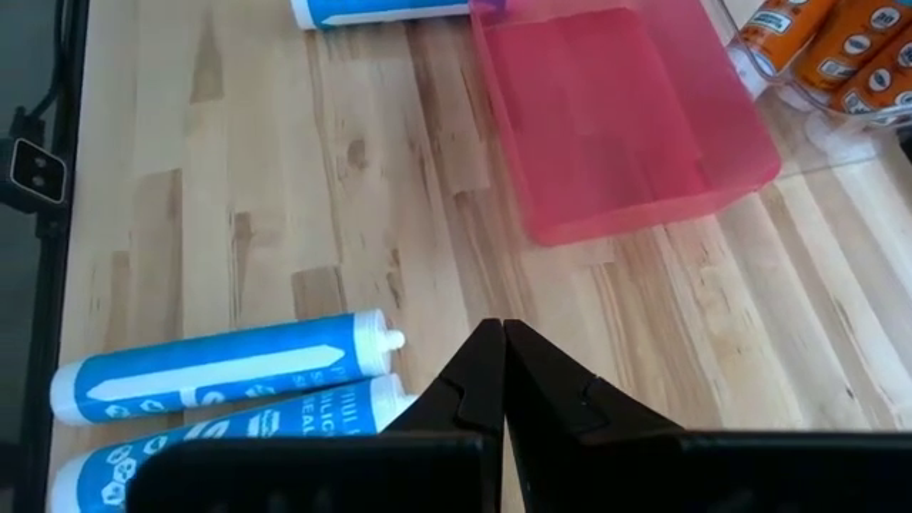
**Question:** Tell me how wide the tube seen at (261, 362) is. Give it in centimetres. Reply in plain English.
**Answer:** The real-world width of the tube seen at (261, 362) is close to 4.4 centimetres.

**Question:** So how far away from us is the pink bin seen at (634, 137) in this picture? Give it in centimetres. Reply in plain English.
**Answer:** From the lens, the pink bin seen at (634, 137) is about 41.7 centimetres away.

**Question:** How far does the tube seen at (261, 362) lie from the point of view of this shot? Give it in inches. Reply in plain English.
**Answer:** The depth of the tube seen at (261, 362) is 12.0 inches.

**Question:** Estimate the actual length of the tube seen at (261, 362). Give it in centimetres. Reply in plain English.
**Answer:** Measured end to end, the tube seen at (261, 362) is approximately 23.2 centimetres.

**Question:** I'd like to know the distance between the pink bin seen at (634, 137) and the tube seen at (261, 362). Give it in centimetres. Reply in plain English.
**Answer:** Taking depth into account, the pink bin seen at (634, 137) and the tube seen at (261, 362) are 35.7 centimetres apart.

